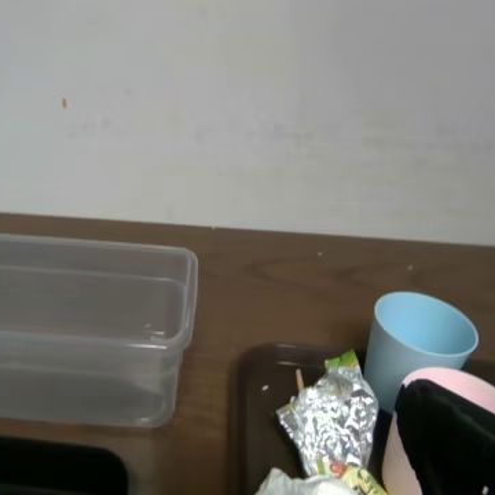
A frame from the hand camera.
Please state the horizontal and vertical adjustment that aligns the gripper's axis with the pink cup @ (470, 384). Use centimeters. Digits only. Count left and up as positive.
(-18.9, -14.1)

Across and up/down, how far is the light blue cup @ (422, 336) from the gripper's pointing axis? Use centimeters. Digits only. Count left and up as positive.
(-20.1, -16.4)

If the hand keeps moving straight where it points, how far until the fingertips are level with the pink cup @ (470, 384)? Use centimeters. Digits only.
15.7

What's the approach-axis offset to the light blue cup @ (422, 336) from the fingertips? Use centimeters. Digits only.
24.0

